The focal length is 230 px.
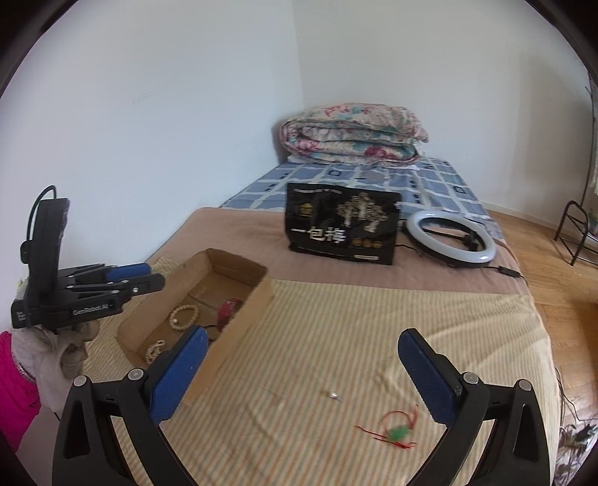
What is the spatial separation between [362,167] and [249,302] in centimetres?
97.1

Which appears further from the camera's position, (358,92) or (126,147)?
(358,92)

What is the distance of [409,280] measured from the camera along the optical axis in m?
0.410

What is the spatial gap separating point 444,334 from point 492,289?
187 millimetres

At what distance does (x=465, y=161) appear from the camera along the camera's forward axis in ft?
3.901

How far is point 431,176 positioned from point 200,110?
105.0 cm

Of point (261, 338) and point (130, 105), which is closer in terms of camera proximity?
point (261, 338)

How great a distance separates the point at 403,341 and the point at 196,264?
16.63 inches

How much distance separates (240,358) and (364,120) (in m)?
1.065

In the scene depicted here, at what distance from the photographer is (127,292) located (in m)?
0.165

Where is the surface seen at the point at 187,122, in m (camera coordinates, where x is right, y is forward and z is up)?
(-0.363, 0.581, 0.442)

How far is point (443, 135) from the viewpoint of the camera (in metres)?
1.154

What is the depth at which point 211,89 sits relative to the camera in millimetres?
618

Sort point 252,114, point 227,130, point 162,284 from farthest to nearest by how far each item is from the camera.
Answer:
point 252,114
point 227,130
point 162,284

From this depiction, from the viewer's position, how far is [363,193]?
1.340 ft

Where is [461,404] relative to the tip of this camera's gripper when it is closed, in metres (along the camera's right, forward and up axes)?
(0.054, -0.077, -0.013)

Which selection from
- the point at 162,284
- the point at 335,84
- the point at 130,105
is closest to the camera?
the point at 162,284

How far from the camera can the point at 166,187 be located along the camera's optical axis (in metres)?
0.583

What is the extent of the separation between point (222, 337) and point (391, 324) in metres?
0.253

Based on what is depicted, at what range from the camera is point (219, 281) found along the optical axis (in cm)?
44.2

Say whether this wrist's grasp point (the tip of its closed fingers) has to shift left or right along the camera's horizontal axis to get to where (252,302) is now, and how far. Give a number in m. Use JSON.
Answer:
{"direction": "left", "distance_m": 0.073}

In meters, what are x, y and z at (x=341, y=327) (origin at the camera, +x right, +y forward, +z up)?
(0.065, 0.345, -0.106)

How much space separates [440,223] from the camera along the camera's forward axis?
54.9 cm

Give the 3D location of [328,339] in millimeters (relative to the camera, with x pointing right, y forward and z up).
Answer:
(43, 330, -120)

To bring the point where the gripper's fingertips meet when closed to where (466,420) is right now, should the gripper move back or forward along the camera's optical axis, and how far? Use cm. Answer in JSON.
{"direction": "back", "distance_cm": 8.7}

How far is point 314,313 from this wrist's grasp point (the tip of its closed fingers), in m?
0.248

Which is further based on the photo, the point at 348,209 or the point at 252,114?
the point at 252,114
